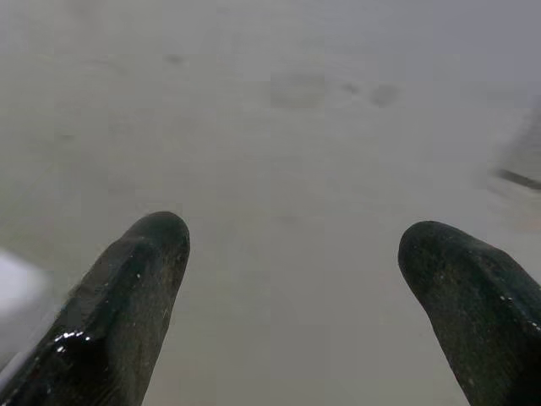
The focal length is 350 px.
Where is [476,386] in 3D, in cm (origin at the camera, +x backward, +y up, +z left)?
(-7.0, -3.8, -4.2)

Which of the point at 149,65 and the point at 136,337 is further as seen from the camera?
the point at 149,65

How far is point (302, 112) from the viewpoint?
39.9 centimetres

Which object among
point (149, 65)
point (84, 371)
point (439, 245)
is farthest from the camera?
point (149, 65)

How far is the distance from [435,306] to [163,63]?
44.4 centimetres

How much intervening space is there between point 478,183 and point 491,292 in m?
0.347

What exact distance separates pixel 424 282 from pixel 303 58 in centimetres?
34.5

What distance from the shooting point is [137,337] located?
67mm

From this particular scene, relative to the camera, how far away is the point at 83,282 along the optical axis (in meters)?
0.064

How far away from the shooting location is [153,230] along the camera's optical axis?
0.276 feet

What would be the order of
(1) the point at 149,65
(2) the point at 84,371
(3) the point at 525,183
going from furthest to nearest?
(1) the point at 149,65, (3) the point at 525,183, (2) the point at 84,371

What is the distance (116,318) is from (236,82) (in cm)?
39.1

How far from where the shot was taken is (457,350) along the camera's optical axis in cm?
7.6

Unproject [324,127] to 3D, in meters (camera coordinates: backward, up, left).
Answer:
(-0.397, 0.087, -0.060)

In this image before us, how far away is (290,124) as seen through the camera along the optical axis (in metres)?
0.407

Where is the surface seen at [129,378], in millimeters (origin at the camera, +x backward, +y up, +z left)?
(-66, -34, 28)

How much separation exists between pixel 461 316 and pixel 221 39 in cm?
40.8

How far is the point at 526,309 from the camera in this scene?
6.1 cm

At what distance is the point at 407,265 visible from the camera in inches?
3.90

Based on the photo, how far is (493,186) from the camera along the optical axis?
358mm

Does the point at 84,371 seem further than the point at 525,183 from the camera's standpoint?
No
